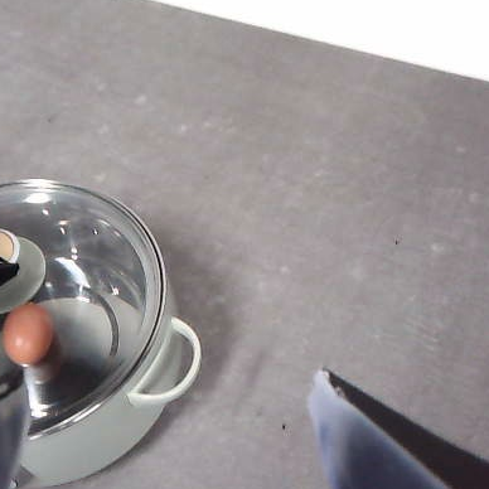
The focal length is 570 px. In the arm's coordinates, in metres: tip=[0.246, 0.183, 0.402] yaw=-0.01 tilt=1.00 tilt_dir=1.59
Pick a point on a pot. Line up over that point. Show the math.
Pot: pixel (88, 445)
Spot straight below the gripper: below the image
Gap right in the image ≈ -0.074 m
Gap up in the image ≈ 0.088 m
Image right, in the arm's axes = (cos(yaw), sin(yaw)) = (cos(-0.01), sin(-0.01)) = (1.000, -0.010)
Image up, in the arm's axes = (-sin(yaw), cos(yaw)) = (0.010, 1.000)
Move = gap right × image right + gap up × image up = -0.074 × (1.000, -0.010) + 0.088 × (0.010, 1.000) = (-0.073, 0.089) m
Target = tip + move = (0.246, 0.183) + (-0.073, 0.089) = (0.173, 0.272) m
Distance to move = √((-0.073)² + 0.089²) = 0.115 m
Lined up before moving (within 0.02 m)? 0.115 ≥ 0.02, so no
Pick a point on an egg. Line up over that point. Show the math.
Egg: pixel (29, 333)
Spot straight below the gripper: below the image
Gap right in the image ≈ -0.133 m
Gap up in the image ≈ 0.184 m
Image right, in the arm's axes = (cos(yaw), sin(yaw)) = (cos(-0.01), sin(-0.01)) = (1.000, -0.010)
Image up, in the arm's axes = (-sin(yaw), cos(yaw)) = (0.010, 1.000)
Move = gap right × image right + gap up × image up = -0.133 × (1.000, -0.010) + 0.184 × (0.010, 1.000) = (-0.131, 0.185) m
Target = tip + move = (0.246, 0.183) + (-0.131, 0.185) = (0.115, 0.368) m
Distance to move = √((-0.131)² + 0.185²) = 0.227 m
Lined up before moving (within 0.02 m)? 0.227 ≥ 0.02, so no
